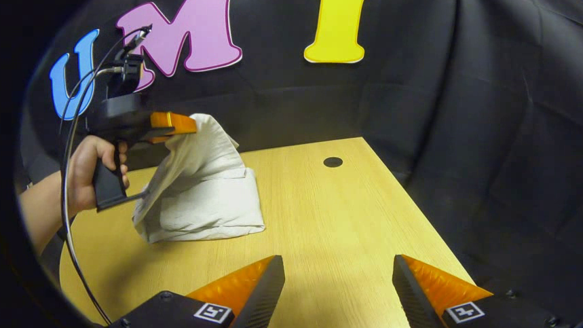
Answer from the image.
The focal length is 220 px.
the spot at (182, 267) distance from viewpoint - 35 cm.
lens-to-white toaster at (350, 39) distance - Not in the image.
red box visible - NO.
